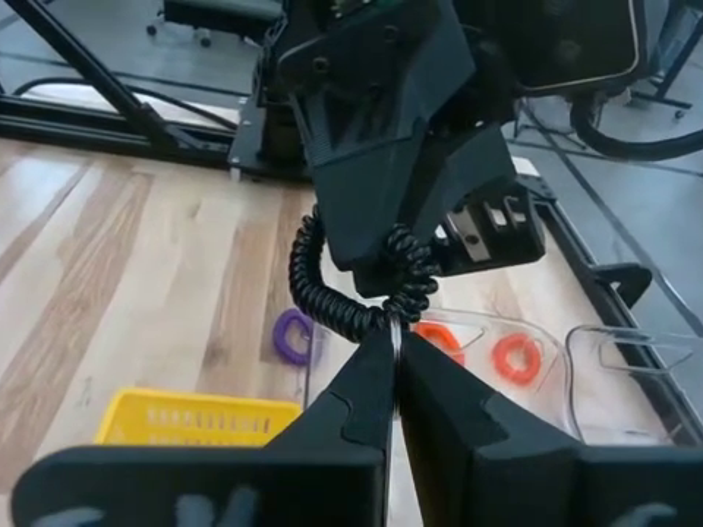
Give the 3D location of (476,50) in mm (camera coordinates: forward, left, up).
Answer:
(165, -43, 74)

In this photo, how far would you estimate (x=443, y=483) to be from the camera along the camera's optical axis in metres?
0.070

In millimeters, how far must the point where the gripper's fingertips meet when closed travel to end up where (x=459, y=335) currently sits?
357

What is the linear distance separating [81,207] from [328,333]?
29.1 centimetres

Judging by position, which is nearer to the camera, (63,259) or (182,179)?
(63,259)

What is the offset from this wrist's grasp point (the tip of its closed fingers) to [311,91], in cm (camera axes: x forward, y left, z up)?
(3.3, 2.2, 7.1)

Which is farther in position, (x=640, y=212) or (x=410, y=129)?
(x=640, y=212)

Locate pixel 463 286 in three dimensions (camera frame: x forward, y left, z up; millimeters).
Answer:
(510, -120, -24)

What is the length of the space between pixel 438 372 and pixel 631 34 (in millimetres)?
133

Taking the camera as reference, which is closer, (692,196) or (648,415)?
(648,415)

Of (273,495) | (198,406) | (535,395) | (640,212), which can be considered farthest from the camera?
(640,212)

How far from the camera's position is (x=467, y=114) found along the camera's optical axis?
0.175 metres

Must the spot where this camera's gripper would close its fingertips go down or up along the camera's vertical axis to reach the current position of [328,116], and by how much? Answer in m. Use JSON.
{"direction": "up", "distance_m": 0.064}

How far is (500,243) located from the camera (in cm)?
19.5

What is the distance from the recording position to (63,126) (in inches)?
22.27

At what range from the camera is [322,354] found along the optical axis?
40.3 cm

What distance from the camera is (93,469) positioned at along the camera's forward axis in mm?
36

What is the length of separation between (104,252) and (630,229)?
9.462 ft

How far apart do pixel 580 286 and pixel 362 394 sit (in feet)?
1.794

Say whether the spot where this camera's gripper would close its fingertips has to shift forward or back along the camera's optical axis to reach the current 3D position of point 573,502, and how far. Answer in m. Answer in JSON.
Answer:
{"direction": "back", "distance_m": 0.072}

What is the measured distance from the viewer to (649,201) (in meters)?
3.012

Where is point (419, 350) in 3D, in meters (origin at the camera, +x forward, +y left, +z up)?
(0.093, -0.013, -0.017)

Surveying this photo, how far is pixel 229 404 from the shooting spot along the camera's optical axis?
0.289m

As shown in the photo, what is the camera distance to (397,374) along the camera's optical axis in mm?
90

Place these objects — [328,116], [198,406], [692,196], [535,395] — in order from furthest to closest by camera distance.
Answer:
[692,196], [535,395], [198,406], [328,116]

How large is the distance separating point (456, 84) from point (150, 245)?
0.390 metres

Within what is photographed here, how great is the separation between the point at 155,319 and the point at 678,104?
4.867 metres
